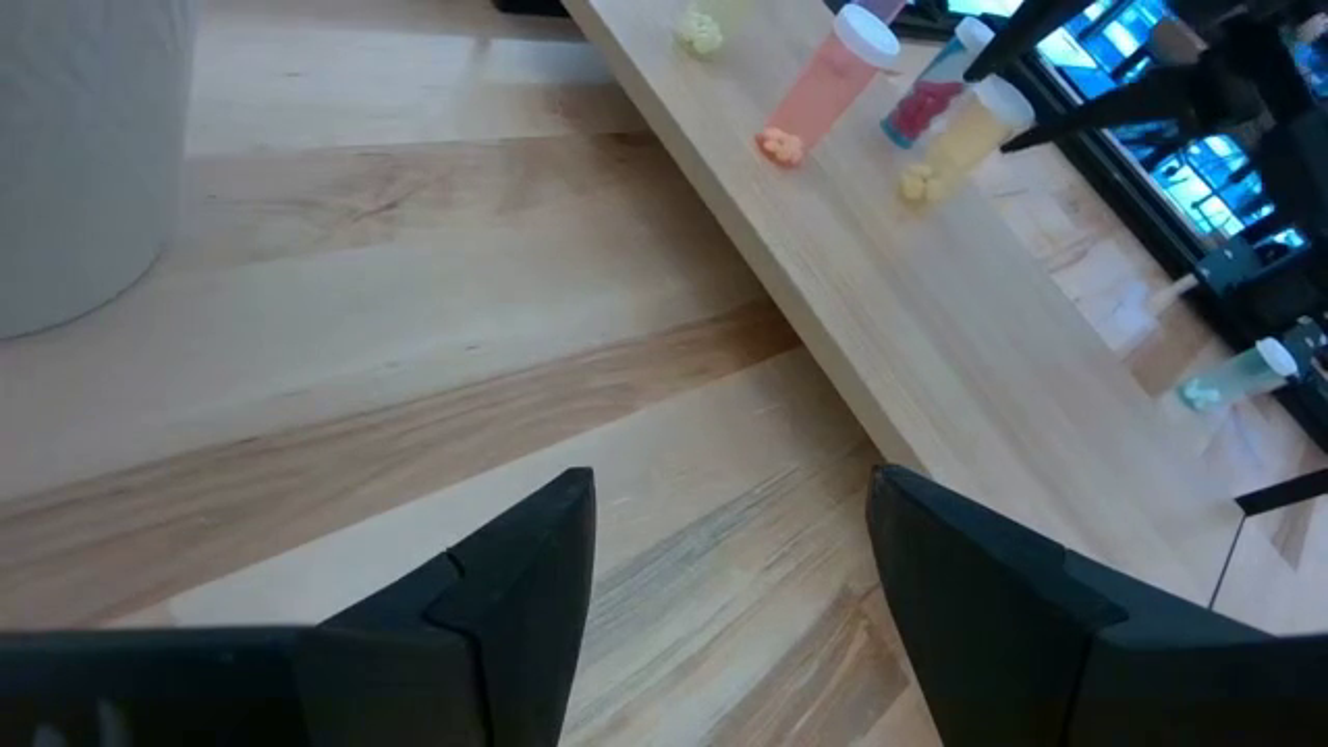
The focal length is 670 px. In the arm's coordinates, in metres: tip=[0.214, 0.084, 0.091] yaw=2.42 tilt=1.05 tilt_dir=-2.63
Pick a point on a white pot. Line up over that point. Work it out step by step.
White pot: pixel (94, 52)
Going straight down, the gripper lands at: (517, 641)
Error right in the picture ≈ -0.120 m
Error up in the picture ≈ 0.078 m
Picture right, in the arm's axes = (cos(yaw), sin(yaw)) = (cos(2.42), sin(2.42)) = (-0.751, 0.661)
Picture up, in the arm's axes = (-sin(yaw), cos(yaw)) = (-0.661, -0.751)
Move = error right * picture right + error up * picture up = -0.120 * (-0.751, 0.661) + 0.078 * (-0.661, -0.751) = (0.039, -0.138) m
Target = tip + move = (0.214, 0.084) + (0.039, -0.138) = (0.253, -0.054) m
Length of the move = sqrt(0.039^2 + (-0.138)^2) = 0.143 m
Lined up already (within 0.02 m)? 0.143 >= 0.02, so no
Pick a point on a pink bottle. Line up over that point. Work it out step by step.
Pink bottle: pixel (860, 48)
Going straight down, the gripper lands at: (517, 641)
Error right in the picture ≈ 0.068 m
Error up in the picture ≈ 0.195 m
Picture right, in the arm's axes = (cos(yaw), sin(yaw)) = (cos(2.42), sin(2.42)) = (-0.751, 0.661)
Picture up, in the arm's axes = (-sin(yaw), cos(yaw)) = (-0.661, -0.751)
Move = error right * picture right + error up * picture up = 0.068 * (-0.751, 0.661) + 0.195 * (-0.661, -0.751) = (-0.180, -0.101) m
Target = tip + move = (0.214, 0.084) + (-0.180, -0.101) = (0.034, -0.017) m
Length of the move = sqrt((-0.180)^2 + (-0.101)^2) = 0.206 m
Lined up already (within 0.02 m)? 0.206 >= 0.02, so no
